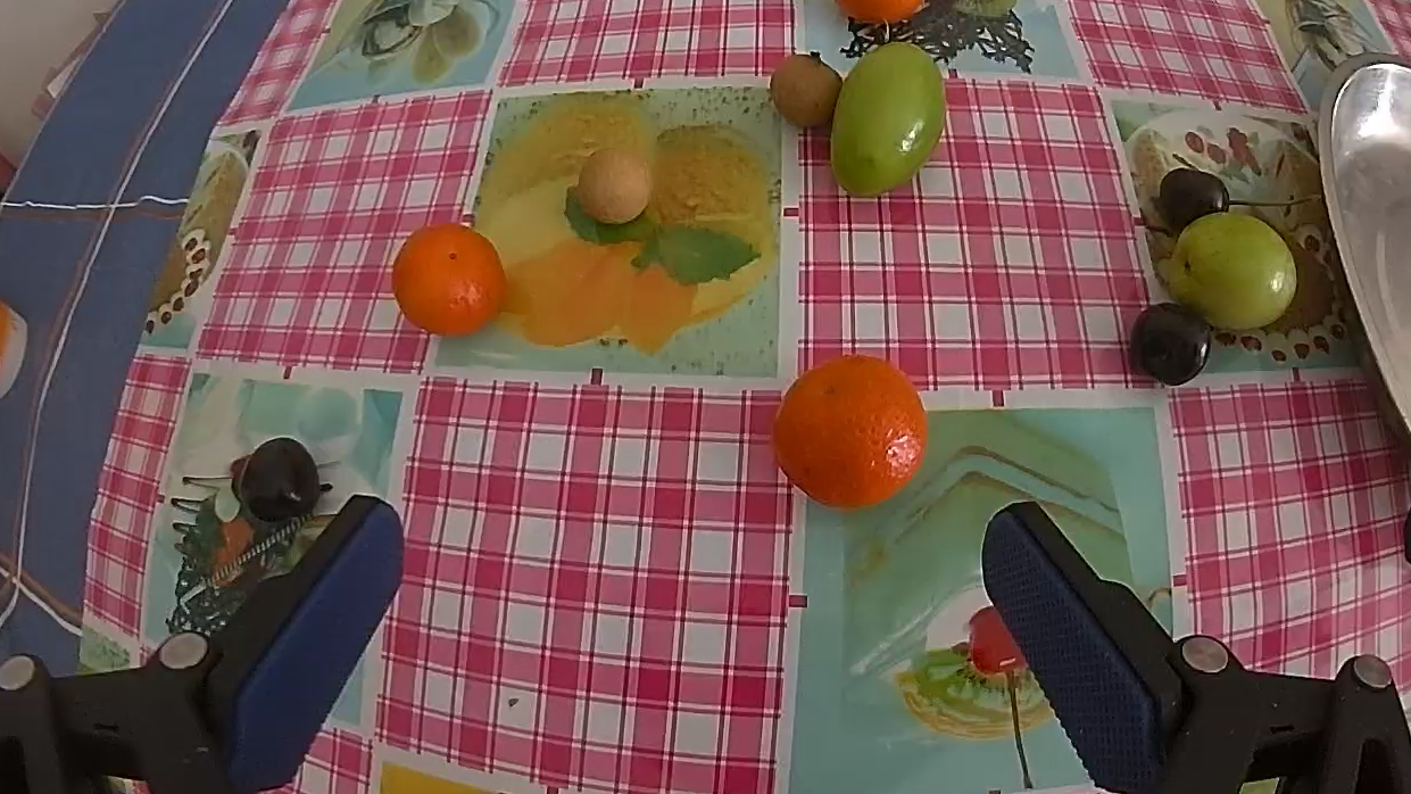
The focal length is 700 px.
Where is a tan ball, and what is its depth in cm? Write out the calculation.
Pixel: (613, 184)
Edge pixels: (613, 149), (613, 223)
Apparent span = 223 − 149 = 74 px
Physical span ≈ 2.4 cm
Depth = focal length × physical span / apparent span = 700 × 2.4 / 74 = 22.7 cm
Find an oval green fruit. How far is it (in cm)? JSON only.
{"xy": [885, 117], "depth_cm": 20.6}
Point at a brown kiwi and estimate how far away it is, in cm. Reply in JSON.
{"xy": [804, 89], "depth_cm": 22.8}
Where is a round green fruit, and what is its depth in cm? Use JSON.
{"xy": [1229, 271], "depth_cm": 16.6}
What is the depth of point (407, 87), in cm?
28.5
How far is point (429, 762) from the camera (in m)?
0.165
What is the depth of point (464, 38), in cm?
29.7
